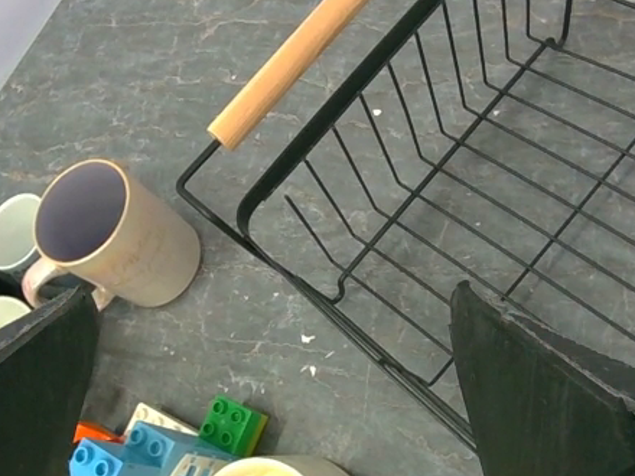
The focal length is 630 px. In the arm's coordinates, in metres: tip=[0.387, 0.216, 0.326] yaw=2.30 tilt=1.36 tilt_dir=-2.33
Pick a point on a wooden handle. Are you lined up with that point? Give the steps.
Wooden handle: pixel (292, 59)
Spot straight below the gripper: (443, 454)
Error right in the picture ≈ -0.033 m
Error up in the picture ≈ 0.175 m
Picture right, in the arm's axes = (cos(yaw), sin(yaw)) = (cos(2.30), sin(2.30)) = (-0.666, 0.746)
Picture up, in the arm's axes = (-sin(yaw), cos(yaw)) = (-0.746, -0.666)
Move = error right * picture right + error up * picture up = -0.033 * (-0.666, 0.746) + 0.175 * (-0.746, -0.666) = (-0.109, -0.141) m
New position = tip + move = (0.387, 0.216) + (-0.109, -0.141) = (0.278, 0.075) m
Length of the move = sqrt((-0.109)^2 + (-0.141)^2) = 0.178 m
Lined up (within 0.02 m)? 0.178 >= 0.02, so no
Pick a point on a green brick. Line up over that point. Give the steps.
Green brick: pixel (233, 427)
Spot straight below the gripper: (443, 454)
Error right in the picture ≈ -0.137 m
Error up in the picture ≈ 0.019 m
Picture right, in the arm's axes = (cos(yaw), sin(yaw)) = (cos(2.30), sin(2.30)) = (-0.666, 0.746)
Picture up, in the arm's axes = (-sin(yaw), cos(yaw)) = (-0.746, -0.666)
Move = error right * picture right + error up * picture up = -0.137 * (-0.666, 0.746) + 0.019 * (-0.746, -0.666) = (0.077, -0.115) m
New position = tip + move = (0.387, 0.216) + (0.077, -0.115) = (0.464, 0.101) m
Length of the move = sqrt(0.077^2 + (-0.115)^2) = 0.138 m
Lined up to begin with (within 0.02 m)? 0.138 >= 0.02, so no
